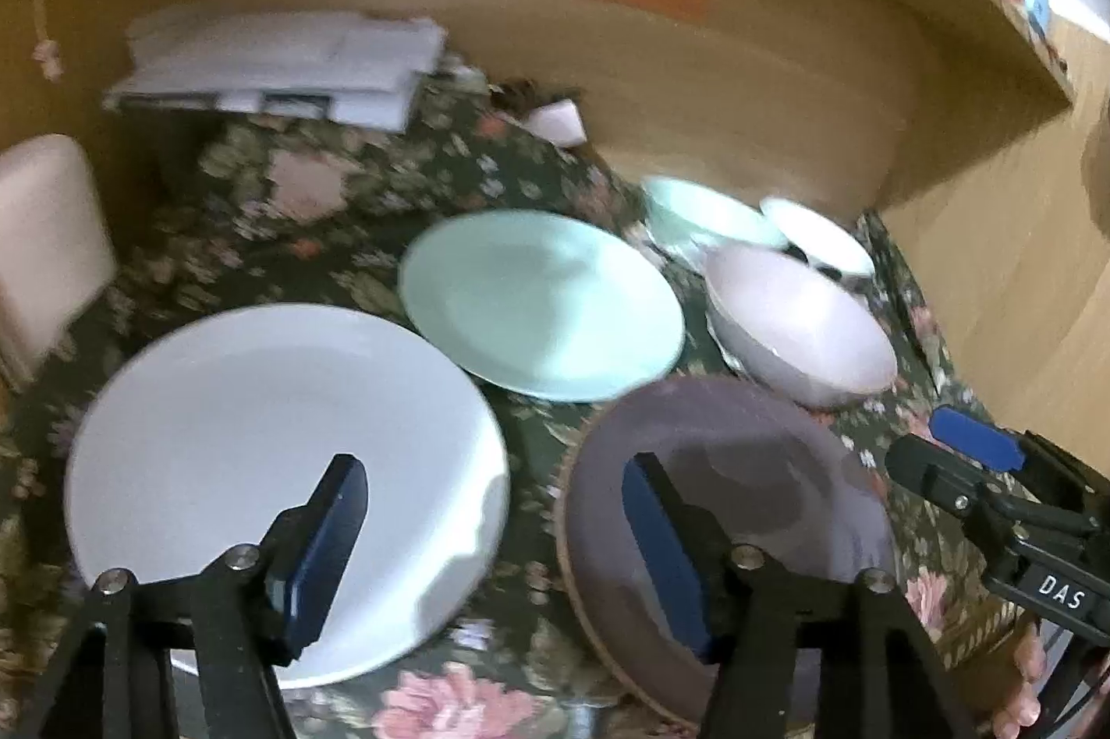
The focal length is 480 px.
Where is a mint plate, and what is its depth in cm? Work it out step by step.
Pixel: (541, 312)
Edges: (401, 261), (683, 348)
Size in the image = √((683 − 401)² + (348 − 261)²) = 295 px
Physical size ≈ 18.5 cm
Depth = focal length × physical size ÷ size in the image = 480 × 18.5 ÷ 295 = 30.1 cm
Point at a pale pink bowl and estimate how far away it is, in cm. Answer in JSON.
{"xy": [799, 327], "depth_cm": 32.1}
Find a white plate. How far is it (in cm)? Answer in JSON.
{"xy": [277, 477], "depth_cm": 19.1}
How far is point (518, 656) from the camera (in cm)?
15.3
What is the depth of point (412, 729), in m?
0.129
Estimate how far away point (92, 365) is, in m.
0.170
